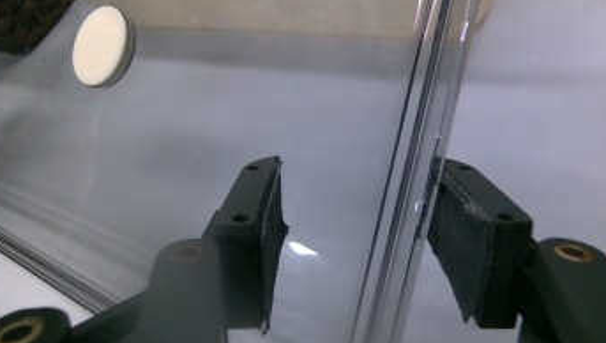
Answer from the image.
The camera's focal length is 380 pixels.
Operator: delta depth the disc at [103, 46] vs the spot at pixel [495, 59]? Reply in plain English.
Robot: The additional distance from the camera to the disc at [103, 46], beyond the spot at pixel [495, 59], is 0.092 meters.
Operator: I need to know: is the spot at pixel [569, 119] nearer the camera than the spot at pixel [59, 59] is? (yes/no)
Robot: yes
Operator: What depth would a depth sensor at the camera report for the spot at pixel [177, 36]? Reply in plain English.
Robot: Relative to the camera, the spot at pixel [177, 36] sits at a depth of 0.267 meters.
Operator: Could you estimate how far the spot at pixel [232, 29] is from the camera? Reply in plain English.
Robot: The camera's distance to the spot at pixel [232, 29] comes out to 0.244 meters.
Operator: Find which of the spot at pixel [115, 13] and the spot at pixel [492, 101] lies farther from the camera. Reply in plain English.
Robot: Looking at the spot at pixel [115, 13] and the spot at pixel [492, 101], the one further back is the spot at pixel [115, 13].
